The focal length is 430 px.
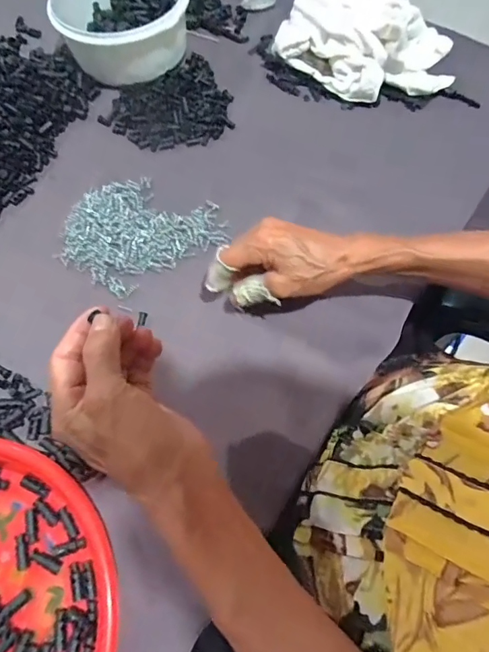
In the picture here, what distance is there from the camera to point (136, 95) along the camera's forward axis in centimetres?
50.4

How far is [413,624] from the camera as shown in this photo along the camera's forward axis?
231 millimetres

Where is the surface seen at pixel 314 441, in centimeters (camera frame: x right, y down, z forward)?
(5.8, 9.6, 37.4)

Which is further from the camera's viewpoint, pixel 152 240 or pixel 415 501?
pixel 152 240

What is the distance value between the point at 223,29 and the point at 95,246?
0.372m

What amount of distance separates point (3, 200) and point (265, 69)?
355 mm

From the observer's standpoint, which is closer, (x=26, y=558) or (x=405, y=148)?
(x=26, y=558)

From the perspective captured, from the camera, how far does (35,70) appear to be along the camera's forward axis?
1.636ft

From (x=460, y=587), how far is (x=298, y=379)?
0.199m

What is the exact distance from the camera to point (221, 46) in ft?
1.825

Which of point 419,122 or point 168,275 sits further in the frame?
point 419,122

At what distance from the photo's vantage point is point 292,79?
0.525 meters

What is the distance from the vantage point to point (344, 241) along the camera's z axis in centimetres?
35.2

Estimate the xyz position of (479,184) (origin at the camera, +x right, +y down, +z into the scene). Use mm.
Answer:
(269, -163, 496)

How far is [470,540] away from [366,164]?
1.330 ft

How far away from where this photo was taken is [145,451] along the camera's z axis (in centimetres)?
22.7

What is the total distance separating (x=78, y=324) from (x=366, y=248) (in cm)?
22.4

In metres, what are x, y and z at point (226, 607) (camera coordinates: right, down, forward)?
(-0.009, 0.141, 0.228)

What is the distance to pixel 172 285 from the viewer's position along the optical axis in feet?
1.405

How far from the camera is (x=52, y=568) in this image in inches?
13.14

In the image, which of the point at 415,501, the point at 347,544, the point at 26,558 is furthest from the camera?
the point at 26,558

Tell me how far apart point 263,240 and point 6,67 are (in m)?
0.411

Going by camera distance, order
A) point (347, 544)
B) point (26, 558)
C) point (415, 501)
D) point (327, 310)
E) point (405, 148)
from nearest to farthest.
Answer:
point (415, 501), point (347, 544), point (26, 558), point (327, 310), point (405, 148)
